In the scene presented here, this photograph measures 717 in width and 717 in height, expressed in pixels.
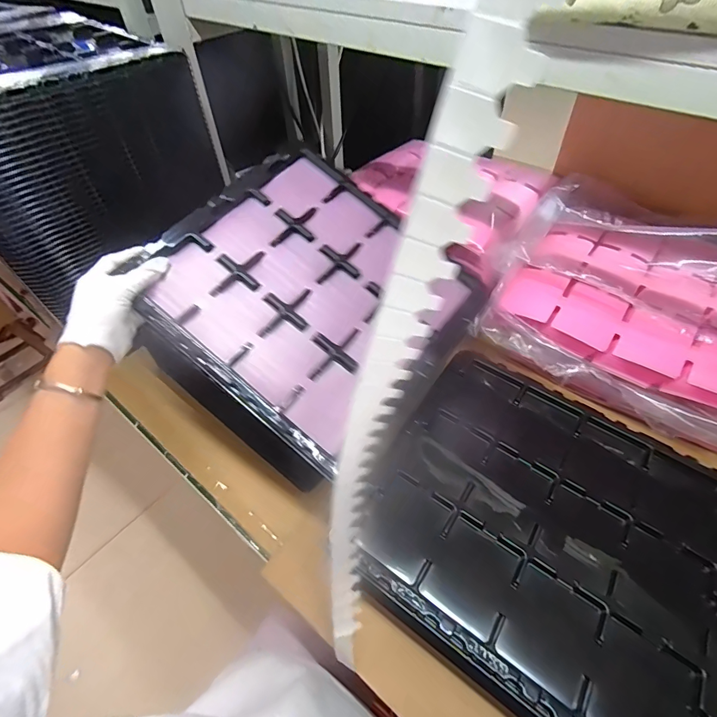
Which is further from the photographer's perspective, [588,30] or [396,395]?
[588,30]

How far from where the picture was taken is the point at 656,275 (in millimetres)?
569

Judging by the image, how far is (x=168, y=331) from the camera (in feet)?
1.508

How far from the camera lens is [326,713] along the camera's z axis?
36.5 centimetres

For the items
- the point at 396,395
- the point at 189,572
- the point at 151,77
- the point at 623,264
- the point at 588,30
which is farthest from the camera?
the point at 189,572

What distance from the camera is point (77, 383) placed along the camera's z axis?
41.5cm

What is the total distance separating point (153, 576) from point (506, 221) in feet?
4.242

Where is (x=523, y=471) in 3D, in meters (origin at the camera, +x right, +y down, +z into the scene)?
(0.202, 0.139, 0.483)

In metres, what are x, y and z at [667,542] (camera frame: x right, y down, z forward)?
(0.342, 0.204, 0.436)

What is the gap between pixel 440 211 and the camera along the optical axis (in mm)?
170

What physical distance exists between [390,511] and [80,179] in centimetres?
60.3

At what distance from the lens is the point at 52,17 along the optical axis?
652 mm

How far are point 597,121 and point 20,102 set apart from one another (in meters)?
0.757

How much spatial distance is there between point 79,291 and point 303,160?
341 millimetres

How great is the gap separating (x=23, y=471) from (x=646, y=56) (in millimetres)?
650

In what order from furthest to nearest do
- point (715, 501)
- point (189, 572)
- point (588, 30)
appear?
point (189, 572) > point (715, 501) > point (588, 30)

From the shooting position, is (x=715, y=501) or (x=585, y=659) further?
(x=715, y=501)

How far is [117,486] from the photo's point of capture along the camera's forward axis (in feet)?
4.109

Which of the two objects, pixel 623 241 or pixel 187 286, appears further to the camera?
pixel 623 241

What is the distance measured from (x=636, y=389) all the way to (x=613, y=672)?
29.8 centimetres

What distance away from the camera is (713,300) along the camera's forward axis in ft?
1.739

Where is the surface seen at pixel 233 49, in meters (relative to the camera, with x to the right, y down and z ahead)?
(-0.250, -0.620, 0.789)

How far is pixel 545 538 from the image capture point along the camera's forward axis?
1.415ft
